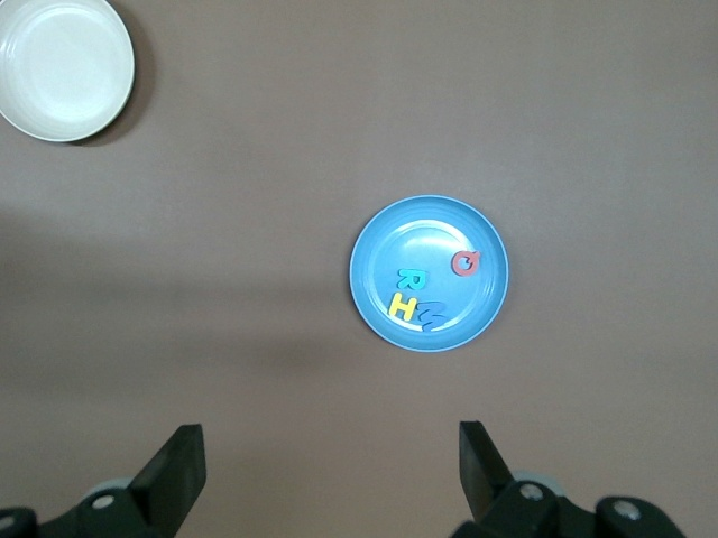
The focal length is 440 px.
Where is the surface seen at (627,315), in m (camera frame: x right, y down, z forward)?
(0.344, 0.058, 0.556)

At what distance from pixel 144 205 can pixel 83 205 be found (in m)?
0.085

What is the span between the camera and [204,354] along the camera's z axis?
0.589 meters

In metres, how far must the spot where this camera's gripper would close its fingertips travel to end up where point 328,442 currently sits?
0.461

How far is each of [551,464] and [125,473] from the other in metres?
0.590

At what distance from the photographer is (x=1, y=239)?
59.1 centimetres

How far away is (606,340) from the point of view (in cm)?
56.0

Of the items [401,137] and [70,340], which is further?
[70,340]

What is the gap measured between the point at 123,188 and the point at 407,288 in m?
0.401

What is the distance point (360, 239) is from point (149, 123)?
0.320m

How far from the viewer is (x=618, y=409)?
0.566m

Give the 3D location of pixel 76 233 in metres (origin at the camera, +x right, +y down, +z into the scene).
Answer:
(-0.387, -0.051, 0.586)

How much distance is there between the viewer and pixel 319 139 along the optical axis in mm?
561

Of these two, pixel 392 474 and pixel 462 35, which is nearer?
pixel 462 35

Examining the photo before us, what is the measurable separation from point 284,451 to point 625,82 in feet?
2.141

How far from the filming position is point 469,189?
0.556 metres

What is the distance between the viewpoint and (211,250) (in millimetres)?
578

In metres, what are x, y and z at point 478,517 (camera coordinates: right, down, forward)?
(0.032, 0.068, 0.119)

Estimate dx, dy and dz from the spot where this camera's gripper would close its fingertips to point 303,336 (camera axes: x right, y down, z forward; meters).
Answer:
(-0.066, 0.028, 0.416)

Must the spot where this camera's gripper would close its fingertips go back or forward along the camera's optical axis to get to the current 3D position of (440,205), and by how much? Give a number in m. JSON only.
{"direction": "forward", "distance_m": 0.379}

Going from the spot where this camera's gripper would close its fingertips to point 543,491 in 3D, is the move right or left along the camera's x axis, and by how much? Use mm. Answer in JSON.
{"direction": "right", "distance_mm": 54}

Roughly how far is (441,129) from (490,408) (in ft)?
1.216

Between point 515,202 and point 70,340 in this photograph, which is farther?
point 70,340

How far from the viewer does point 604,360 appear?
0.562m

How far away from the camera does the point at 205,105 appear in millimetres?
565
